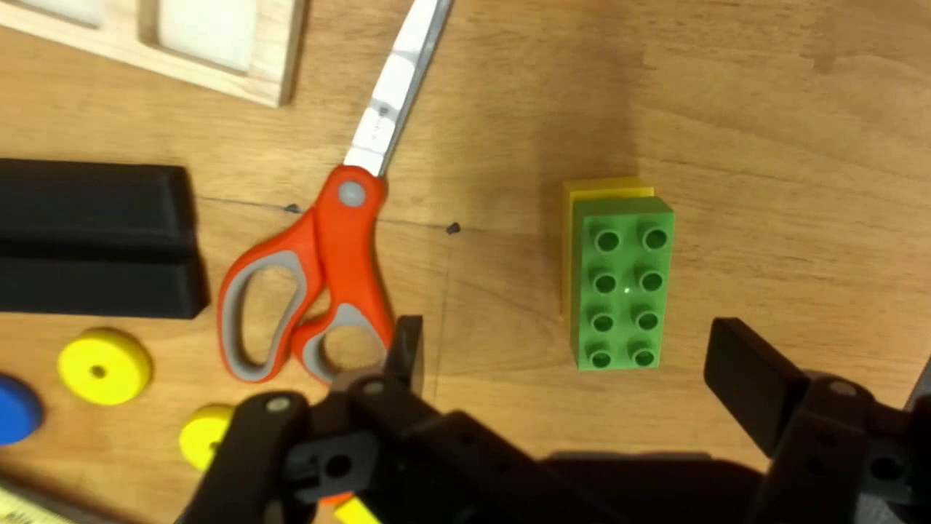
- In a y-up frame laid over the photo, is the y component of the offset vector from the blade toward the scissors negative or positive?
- negative
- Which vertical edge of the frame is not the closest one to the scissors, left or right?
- right
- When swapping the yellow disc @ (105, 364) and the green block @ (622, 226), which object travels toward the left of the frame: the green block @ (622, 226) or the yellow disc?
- the green block
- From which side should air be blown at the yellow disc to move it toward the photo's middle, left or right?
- left
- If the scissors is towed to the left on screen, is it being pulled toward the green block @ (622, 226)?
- no
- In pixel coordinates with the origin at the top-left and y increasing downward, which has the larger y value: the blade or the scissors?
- the scissors
